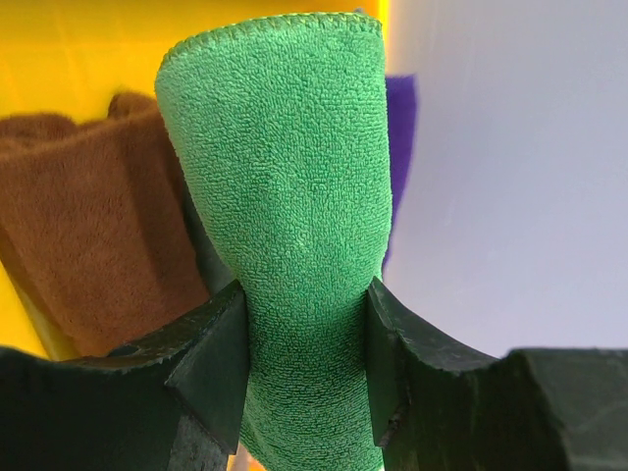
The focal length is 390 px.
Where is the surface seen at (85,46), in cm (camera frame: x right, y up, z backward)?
(-10.4, 8.3, -16.9)

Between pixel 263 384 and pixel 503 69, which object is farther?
pixel 503 69

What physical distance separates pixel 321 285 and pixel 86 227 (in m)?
0.091

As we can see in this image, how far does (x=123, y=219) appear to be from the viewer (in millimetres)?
145

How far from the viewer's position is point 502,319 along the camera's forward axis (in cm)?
28.3

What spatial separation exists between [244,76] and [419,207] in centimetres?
22.0

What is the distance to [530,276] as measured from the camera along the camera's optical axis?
257mm

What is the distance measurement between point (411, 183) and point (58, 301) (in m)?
0.228

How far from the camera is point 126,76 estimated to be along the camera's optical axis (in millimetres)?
185

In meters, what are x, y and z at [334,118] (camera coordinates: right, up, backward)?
(0.003, 0.029, -0.098)

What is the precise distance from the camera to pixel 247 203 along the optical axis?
104 millimetres

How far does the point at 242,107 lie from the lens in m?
0.095

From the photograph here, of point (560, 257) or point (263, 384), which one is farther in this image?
point (560, 257)

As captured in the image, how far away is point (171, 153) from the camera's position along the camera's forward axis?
0.516 ft

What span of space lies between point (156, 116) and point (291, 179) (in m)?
0.080

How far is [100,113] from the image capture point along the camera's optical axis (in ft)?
0.594

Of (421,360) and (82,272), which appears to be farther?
(82,272)
